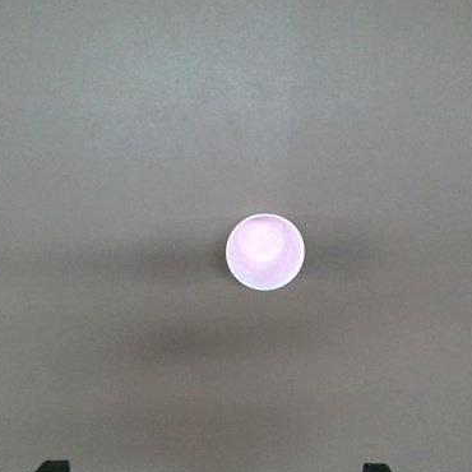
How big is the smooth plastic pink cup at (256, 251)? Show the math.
Physical size ≈ 8.6 cm
Edge pixels: (226, 251), (304, 251)
Apparent size = 304 - 226 = 78 px
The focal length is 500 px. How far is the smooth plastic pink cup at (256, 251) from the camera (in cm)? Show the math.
Distance from the camera = focal length × physical size / apparent size = 500 × 8.6 / 78 = 55.1 cm
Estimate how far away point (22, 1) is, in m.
0.486
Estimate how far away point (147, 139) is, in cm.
52.8
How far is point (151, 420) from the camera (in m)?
0.614
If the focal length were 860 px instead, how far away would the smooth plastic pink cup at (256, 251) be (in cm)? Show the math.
Distance from the camera = focal length × physical size / apparent size = 860 × 8.6 / 78 = 94.8 cm
